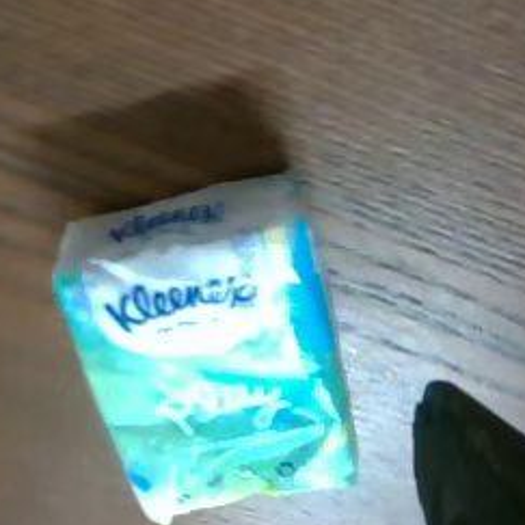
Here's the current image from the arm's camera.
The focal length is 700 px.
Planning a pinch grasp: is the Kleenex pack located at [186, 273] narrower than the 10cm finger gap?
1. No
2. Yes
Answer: 2
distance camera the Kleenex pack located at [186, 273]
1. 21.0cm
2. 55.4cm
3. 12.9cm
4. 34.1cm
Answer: 3
